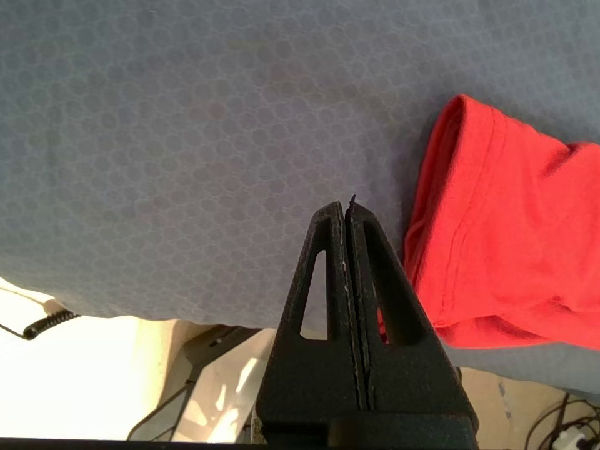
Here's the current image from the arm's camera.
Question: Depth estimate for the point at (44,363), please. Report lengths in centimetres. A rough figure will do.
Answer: 66

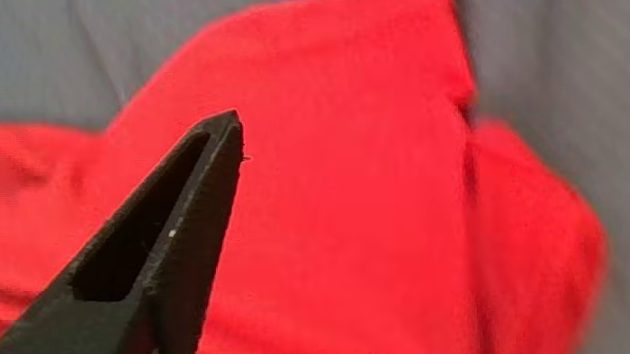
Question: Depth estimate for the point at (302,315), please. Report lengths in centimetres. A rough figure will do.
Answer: 22

